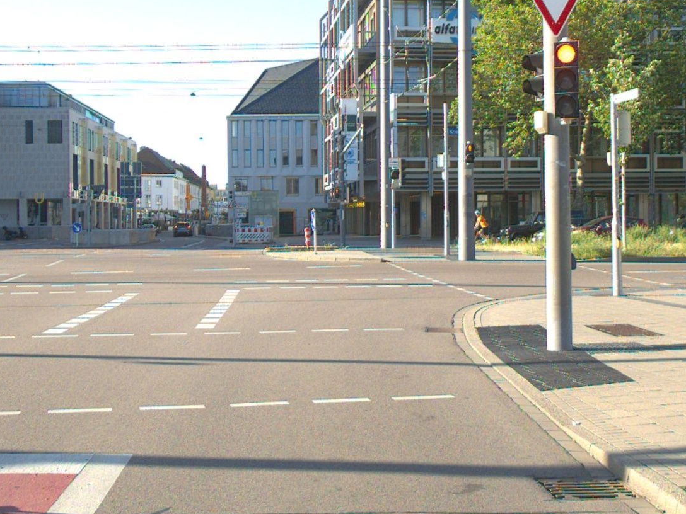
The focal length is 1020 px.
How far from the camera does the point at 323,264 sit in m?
27.6

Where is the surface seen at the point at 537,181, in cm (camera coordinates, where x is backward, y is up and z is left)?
(-6767, 483, -1295)

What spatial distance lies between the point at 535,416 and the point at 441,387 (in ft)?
4.26

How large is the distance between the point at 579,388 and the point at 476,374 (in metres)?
1.20

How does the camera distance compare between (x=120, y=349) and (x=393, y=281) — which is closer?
(x=120, y=349)

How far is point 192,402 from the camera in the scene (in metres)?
8.42

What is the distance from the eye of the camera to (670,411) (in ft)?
25.6

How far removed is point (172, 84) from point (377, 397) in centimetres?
2654

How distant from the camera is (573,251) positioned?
30127 millimetres

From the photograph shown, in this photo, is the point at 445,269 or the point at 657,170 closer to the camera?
the point at 445,269

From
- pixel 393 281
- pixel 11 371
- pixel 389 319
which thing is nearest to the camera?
pixel 11 371

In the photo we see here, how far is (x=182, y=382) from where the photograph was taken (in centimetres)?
918

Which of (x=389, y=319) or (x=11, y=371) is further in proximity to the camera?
(x=389, y=319)

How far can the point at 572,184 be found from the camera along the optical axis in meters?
67.0

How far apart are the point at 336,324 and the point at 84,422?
6.66m

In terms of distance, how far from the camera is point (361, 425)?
7624 millimetres

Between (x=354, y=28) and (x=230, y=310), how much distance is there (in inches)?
2087

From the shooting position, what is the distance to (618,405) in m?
8.05

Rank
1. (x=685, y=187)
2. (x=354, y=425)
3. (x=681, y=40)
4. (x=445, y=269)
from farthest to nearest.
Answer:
(x=685, y=187) → (x=681, y=40) → (x=445, y=269) → (x=354, y=425)

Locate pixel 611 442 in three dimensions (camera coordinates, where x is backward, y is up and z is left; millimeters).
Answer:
(-6850, -1180, -1792)

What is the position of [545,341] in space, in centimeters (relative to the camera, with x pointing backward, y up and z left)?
(-1207, -94, -238)

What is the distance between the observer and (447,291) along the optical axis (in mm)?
19663

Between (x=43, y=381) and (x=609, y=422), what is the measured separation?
4.97 metres
